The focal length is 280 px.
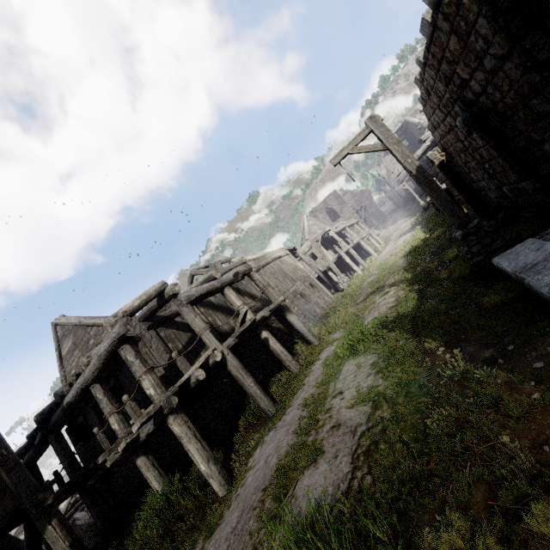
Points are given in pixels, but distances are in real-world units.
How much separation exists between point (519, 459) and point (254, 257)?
21528 millimetres

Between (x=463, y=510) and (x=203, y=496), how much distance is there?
6629 millimetres

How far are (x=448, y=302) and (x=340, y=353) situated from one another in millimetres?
3104

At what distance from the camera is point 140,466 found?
7758 mm

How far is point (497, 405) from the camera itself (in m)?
3.46

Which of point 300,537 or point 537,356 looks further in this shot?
point 537,356

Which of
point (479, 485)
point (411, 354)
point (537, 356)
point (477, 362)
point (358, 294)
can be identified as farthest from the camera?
point (358, 294)

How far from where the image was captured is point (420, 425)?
153 inches

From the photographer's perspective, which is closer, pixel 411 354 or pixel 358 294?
pixel 411 354

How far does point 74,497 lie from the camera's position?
28219 millimetres

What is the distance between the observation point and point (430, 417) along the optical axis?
3.96 m

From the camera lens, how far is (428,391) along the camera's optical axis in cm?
441

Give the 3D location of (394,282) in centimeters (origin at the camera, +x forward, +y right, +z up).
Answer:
(1160, 506, -31)

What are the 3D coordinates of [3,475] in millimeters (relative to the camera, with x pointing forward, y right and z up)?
(6492, -6421, -4737)

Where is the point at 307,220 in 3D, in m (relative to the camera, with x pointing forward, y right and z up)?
(31.77, 3.72, 6.30)

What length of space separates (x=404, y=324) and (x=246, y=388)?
499cm

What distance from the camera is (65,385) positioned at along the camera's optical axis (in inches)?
371

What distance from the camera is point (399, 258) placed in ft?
52.4

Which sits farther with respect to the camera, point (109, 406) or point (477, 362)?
point (109, 406)

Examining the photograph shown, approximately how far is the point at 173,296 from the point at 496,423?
28.7 feet

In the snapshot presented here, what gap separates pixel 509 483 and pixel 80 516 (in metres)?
32.6

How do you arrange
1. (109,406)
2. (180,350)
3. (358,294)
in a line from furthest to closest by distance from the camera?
(358,294) → (180,350) → (109,406)

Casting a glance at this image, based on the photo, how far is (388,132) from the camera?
6.76 metres
